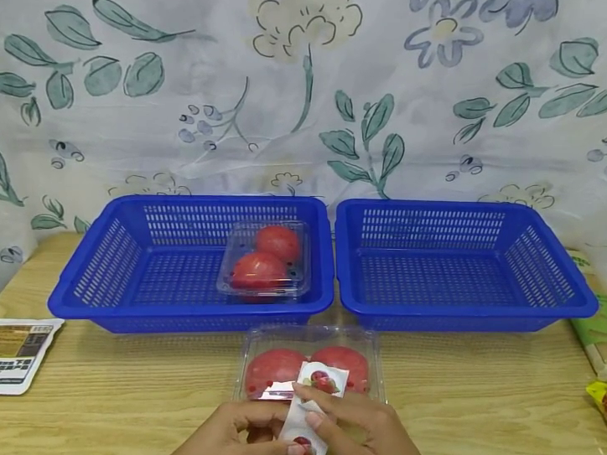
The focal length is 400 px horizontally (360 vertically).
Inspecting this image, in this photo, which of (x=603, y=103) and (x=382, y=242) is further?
(x=382, y=242)

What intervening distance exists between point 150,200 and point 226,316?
0.284 metres

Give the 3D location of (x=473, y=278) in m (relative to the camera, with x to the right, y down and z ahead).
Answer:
(0.293, 0.098, 0.662)

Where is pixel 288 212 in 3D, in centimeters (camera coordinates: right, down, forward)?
(-2.4, -2.8, 68.7)

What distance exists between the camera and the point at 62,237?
753 millimetres

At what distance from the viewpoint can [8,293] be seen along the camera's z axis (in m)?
0.636

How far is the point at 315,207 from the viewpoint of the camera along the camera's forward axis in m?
0.655

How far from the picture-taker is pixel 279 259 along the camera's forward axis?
1.957 ft

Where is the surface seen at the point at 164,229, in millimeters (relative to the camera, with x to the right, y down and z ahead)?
(-234, 5, 703)

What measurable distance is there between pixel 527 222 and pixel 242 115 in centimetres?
49.3

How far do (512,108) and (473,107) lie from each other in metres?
0.055

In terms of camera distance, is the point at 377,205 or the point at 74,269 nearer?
the point at 74,269

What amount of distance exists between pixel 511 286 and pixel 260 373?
448 millimetres

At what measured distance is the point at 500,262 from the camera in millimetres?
678

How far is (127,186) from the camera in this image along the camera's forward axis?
26.47 inches

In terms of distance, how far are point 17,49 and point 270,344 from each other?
1.673 feet

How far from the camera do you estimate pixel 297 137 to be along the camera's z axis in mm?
599

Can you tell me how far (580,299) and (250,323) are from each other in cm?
44.2

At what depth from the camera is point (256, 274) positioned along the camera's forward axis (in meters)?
0.574

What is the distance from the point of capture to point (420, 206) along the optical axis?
2.253 feet
